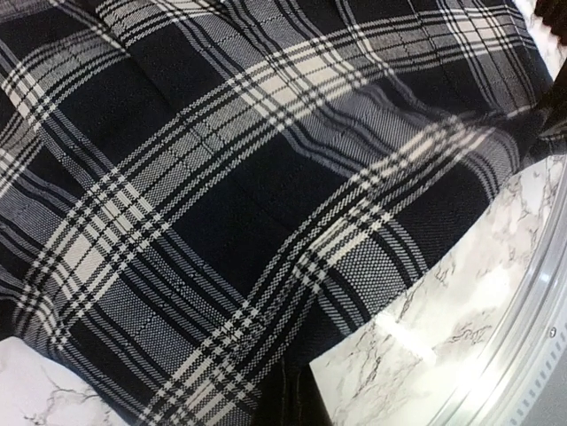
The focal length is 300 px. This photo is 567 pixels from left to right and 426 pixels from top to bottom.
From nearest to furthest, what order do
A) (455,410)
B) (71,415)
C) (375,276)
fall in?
(375,276) < (71,415) < (455,410)

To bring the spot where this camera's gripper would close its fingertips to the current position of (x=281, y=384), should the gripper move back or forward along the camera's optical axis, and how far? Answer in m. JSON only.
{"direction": "back", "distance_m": 0.017}

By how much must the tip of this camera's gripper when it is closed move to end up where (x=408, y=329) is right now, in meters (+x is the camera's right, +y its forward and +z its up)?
(0.072, 0.070, -0.014)

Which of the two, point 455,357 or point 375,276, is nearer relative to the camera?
point 375,276

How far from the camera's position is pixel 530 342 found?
183mm

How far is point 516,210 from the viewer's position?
18.2 cm

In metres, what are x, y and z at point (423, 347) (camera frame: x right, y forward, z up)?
(0.085, 0.164, -0.081)

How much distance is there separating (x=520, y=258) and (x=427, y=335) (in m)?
0.102

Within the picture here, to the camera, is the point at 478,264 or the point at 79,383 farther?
the point at 478,264

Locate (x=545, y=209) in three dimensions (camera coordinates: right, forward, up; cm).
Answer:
(21.8, 19.0, 0.8)

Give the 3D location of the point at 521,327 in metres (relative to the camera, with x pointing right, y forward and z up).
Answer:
(0.189, 0.182, -0.089)

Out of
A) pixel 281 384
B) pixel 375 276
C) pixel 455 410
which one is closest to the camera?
pixel 281 384

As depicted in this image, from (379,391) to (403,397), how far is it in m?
0.020

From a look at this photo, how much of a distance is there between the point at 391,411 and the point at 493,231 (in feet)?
0.462

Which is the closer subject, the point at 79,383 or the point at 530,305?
the point at 79,383

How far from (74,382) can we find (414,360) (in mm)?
212

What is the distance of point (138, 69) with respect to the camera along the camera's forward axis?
0.404ft

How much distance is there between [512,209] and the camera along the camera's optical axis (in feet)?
0.596

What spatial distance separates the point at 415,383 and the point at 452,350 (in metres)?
0.034

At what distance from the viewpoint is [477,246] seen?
17.4 centimetres

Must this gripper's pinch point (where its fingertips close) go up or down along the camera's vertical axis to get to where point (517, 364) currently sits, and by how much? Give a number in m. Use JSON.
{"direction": "down", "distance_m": 0.069}

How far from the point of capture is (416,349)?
0.164m

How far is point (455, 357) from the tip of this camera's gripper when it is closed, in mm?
142

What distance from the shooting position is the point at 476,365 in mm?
172

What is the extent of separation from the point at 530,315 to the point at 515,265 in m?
0.054

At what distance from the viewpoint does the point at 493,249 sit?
0.579 feet

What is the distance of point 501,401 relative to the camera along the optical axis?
176mm
